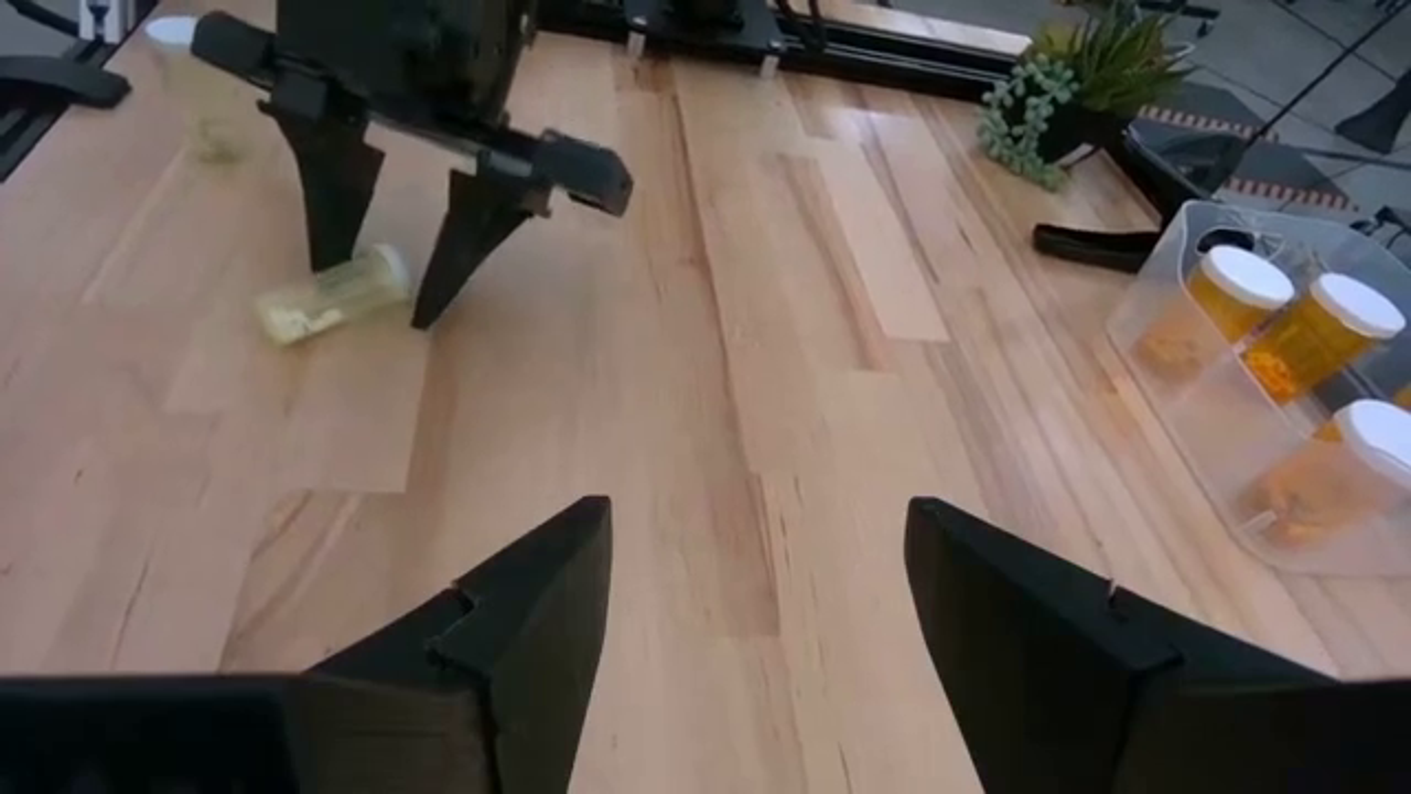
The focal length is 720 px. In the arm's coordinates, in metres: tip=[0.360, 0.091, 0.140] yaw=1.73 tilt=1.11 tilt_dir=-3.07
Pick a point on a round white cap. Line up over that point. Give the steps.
Round white cap: at (1374, 422)
Going straight down, the gripper lands at: (642, 791)
Gap right in the image ≈ 0.305 m
Gap up in the image ≈ 0.146 m
Image right, in the arm's axes = (cos(yaw), sin(yaw)) = (cos(1.73), sin(1.73)) = (-0.159, 0.987)
Image up, in the arm's axes = (-sin(yaw), cos(yaw)) = (-0.987, -0.159)
Move = gap right * image right + gap up * image up = 0.305 * (-0.159, 0.987) + 0.146 * (-0.987, -0.159) = (-0.193, 0.278) m
Goal = tip + move = (0.360, 0.091) + (-0.193, 0.278) = (0.167, 0.369) m
Length of the move = sqrt((-0.193)^2 + 0.278^2) = 0.338 m
Already lined up (within 0.02 m)? 0.338 >= 0.02, so no
